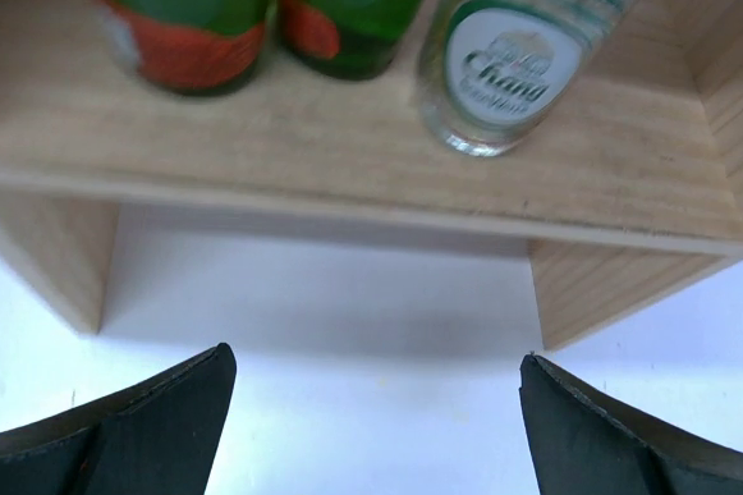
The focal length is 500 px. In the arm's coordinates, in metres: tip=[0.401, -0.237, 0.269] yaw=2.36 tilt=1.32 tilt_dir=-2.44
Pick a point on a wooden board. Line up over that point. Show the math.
Wooden board: at (55, 242)
Where the gripper would land: (280, 458)
Gap right in the picture ≈ -0.145 m
Gap up in the picture ≈ 0.097 m
Picture right, in the arm's axes = (cos(yaw), sin(yaw)) = (cos(2.36), sin(2.36)) = (-0.710, 0.704)
Picture up, in the arm's axes = (-sin(yaw), cos(yaw)) = (-0.704, -0.710)
Move = gap right · picture right + gap up · picture up = -0.145 · (-0.710, 0.704) + 0.097 · (-0.704, -0.710) = (0.035, -0.171) m
Goal = tip + move = (0.401, -0.237) + (0.035, -0.171) = (0.436, -0.408) m
Length of the move = √(0.035² + (-0.171)²) = 0.175 m
Lined up before the move (within 0.02 m)? 0.175 ≥ 0.02, so no
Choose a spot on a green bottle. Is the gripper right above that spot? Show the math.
Green bottle: at (344, 33)
Where the gripper would land: (280, 458)
Gap right in the picture ≈ -0.016 m, after correcting for the viewing angle (in raw pixels, the point is right of the landing spot)
Gap up in the picture ≈ 0.144 m
Picture right, in the arm's axes = (cos(yaw), sin(yaw)) = (cos(2.36), sin(2.36)) = (-0.710, 0.704)
Picture up, in the arm's axes = (-sin(yaw), cos(yaw)) = (-0.704, -0.710)
Move = gap right · picture right + gap up · picture up = -0.016 · (-0.710, 0.704) + 0.144 · (-0.704, -0.710) = (-0.090, -0.114) m
Goal = tip + move = (0.401, -0.237) + (-0.090, -0.114) = (0.311, -0.351) m
Length of the move = √((-0.090)² + (-0.114)²) = 0.145 m
Lined up (within 0.02 m)? 0.145 ≥ 0.02, so no
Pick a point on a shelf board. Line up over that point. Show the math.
Shelf board: at (623, 168)
Where the gripper would land: (280, 458)
Gap right in the picture ≈ 0.145 m
Gap up in the picture ≈ 0.134 m
Picture right, in the arm's axes = (cos(yaw), sin(yaw)) = (cos(2.36), sin(2.36)) = (-0.710, 0.704)
Picture up, in the arm's axes = (-sin(yaw), cos(yaw)) = (-0.704, -0.710)
Move = gap right · picture right + gap up · picture up = 0.145 · (-0.710, 0.704) + 0.134 · (-0.704, -0.710) = (-0.197, 0.007) m
Goal = tip + move = (0.401, -0.237) + (-0.197, 0.007) = (0.204, -0.230) m
Length of the move = √((-0.197)² + 0.007²) = 0.197 m
Lined up before the move (within 0.02 m)? 0.197 ≥ 0.02, so no
